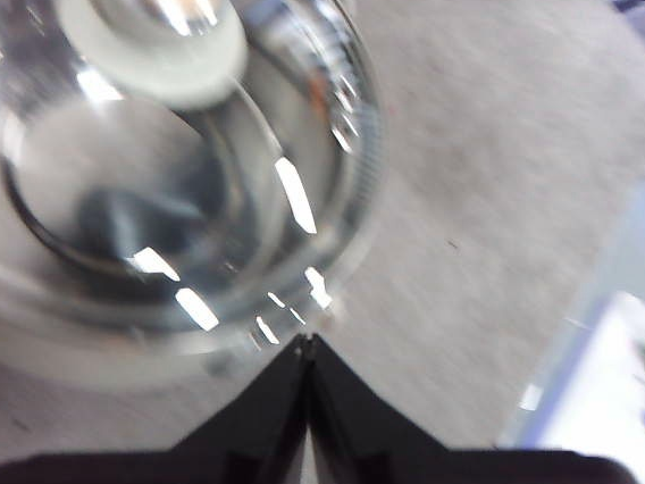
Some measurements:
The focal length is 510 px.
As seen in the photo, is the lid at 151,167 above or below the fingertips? above
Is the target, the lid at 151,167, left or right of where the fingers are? left
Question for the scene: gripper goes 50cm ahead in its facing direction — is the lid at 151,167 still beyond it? no
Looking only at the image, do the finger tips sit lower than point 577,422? no
